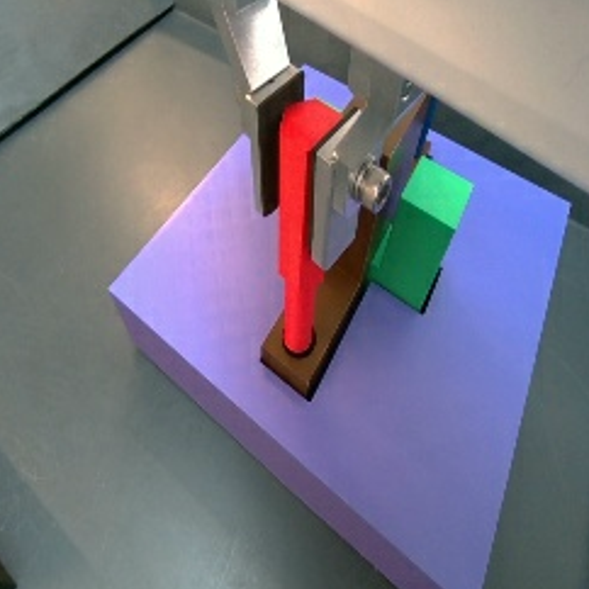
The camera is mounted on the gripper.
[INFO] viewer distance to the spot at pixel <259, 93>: 0.127 meters
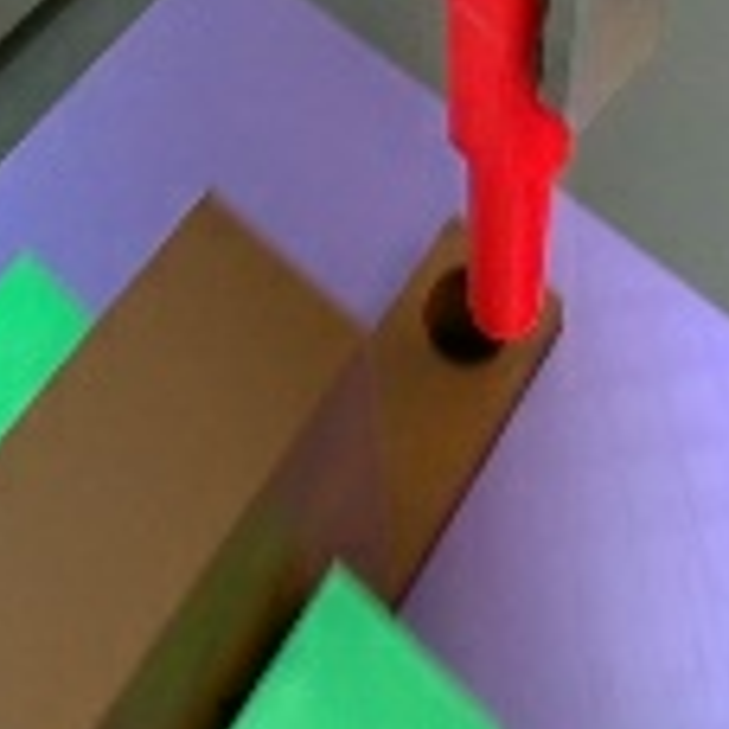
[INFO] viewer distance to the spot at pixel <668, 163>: 0.303 meters
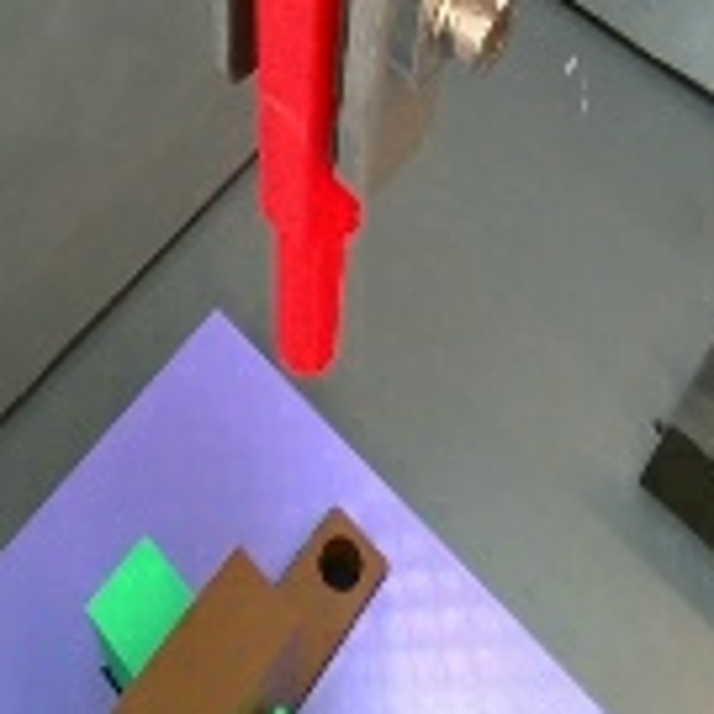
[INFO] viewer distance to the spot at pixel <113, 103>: 0.464 meters
